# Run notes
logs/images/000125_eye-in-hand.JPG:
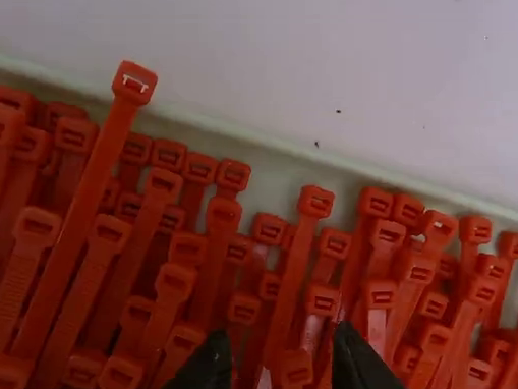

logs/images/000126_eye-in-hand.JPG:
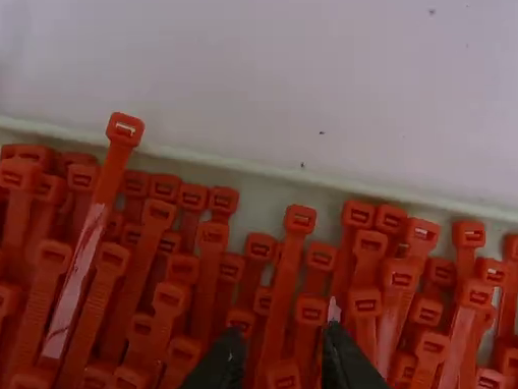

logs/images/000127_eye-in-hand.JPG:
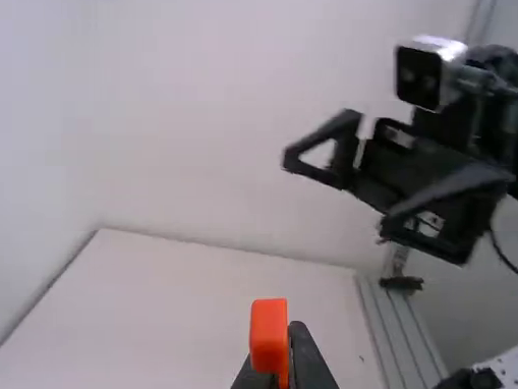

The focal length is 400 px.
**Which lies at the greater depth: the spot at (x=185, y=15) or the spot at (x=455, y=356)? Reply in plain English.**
Between the spot at (x=185, y=15) and the spot at (x=455, y=356), the object deeper in the scene is the spot at (x=455, y=356).

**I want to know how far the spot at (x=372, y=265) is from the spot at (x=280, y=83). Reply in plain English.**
Taking depth into account, the spot at (x=372, y=265) and the spot at (x=280, y=83) are 53.8 centimeters apart.

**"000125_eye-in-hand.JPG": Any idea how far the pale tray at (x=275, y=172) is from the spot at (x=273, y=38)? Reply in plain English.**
The 3D distance between the pale tray at (x=275, y=172) and the spot at (x=273, y=38) comes to 4.3 centimeters.

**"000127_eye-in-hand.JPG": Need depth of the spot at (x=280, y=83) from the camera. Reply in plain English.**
From where the picture was taken, the spot at (x=280, y=83) is about 88.7 centimeters away.

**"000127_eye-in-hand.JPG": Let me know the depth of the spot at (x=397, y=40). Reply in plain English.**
The z-distance from the camera to the spot at (x=397, y=40) is 83.1 centimeters.

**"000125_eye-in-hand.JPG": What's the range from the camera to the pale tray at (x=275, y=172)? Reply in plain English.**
From where the picture was taken, the pale tray at (x=275, y=172) is about 12.0 centimeters away.

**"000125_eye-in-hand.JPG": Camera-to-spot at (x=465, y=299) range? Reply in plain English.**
The camera's distance to the spot at (x=465, y=299) comes out to 11.8 centimeters.

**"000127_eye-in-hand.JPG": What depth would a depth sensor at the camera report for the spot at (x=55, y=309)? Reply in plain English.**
The spot at (x=55, y=309) appears at a camera distance of 77.2 centimeters.

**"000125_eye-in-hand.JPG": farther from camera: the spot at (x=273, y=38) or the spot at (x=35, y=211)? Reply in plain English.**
Depth comparison of the spot at (x=273, y=38) and the spot at (x=35, y=211): the farther is the spot at (x=273, y=38).

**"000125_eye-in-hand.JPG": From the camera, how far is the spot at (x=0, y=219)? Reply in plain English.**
The z-distance from the camera to the spot at (x=0, y=219) is 9.8 centimeters.

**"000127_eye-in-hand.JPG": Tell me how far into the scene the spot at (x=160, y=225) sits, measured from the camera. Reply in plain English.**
The camera is separated from the spot at (x=160, y=225) by 105.7 centimeters.

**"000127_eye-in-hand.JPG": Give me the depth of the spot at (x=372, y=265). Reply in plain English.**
The camera sees the spot at (x=372, y=265) at a depth of 105.6 centimeters.

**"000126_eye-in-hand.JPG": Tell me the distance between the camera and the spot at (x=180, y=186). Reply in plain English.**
As far as I can tell, the spot at (x=180, y=186) is 12.8 centimeters from the camera.

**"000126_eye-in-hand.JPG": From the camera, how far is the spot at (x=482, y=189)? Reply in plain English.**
The spot at (x=482, y=189) sits 13.6 centimeters from the camera.

